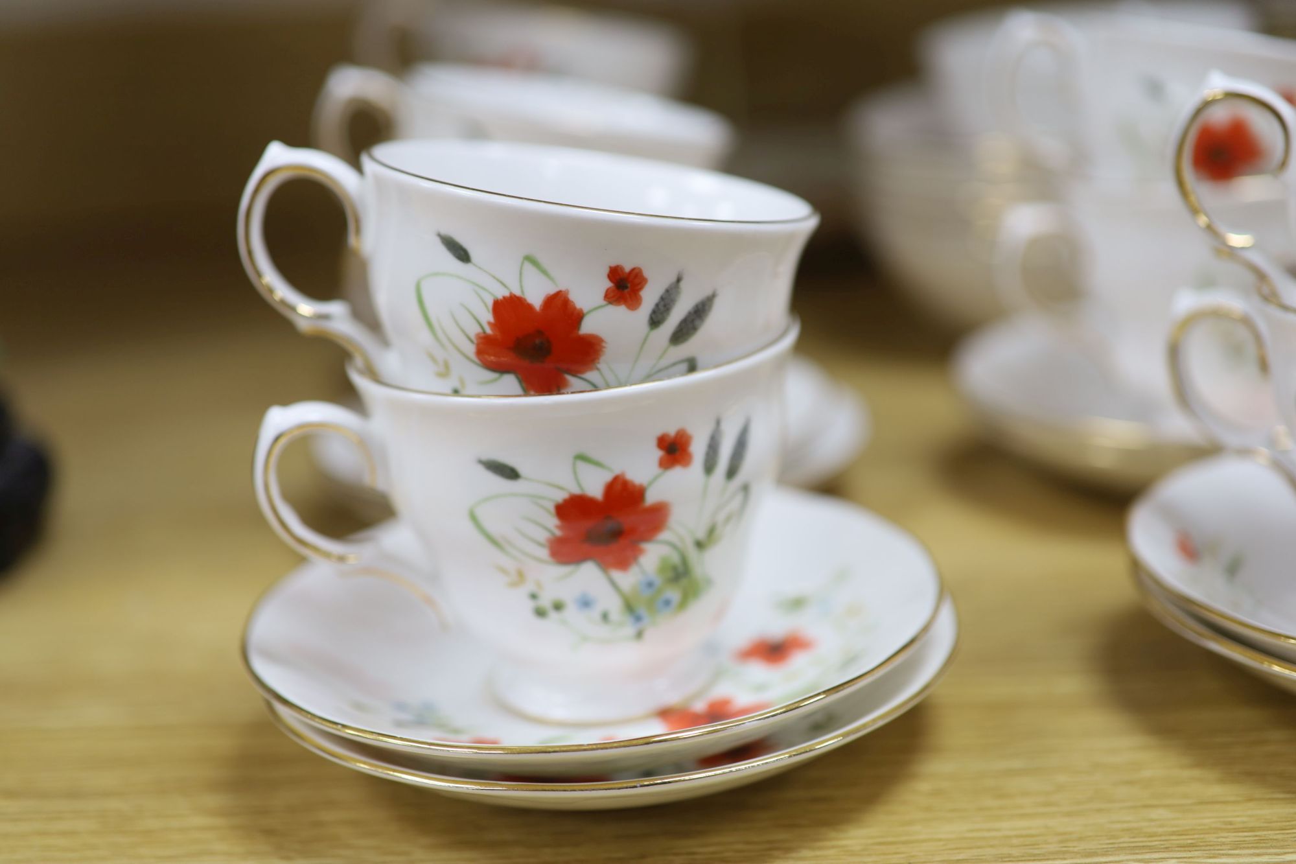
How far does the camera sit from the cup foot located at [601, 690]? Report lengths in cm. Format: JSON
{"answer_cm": 39}
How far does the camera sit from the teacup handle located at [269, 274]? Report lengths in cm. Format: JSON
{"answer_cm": 38}
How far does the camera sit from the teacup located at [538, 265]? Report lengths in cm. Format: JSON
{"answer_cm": 35}
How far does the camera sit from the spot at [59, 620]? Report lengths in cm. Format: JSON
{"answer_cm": 45}
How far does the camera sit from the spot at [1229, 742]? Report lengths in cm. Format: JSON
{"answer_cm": 38}
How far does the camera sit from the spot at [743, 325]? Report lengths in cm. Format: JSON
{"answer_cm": 37}
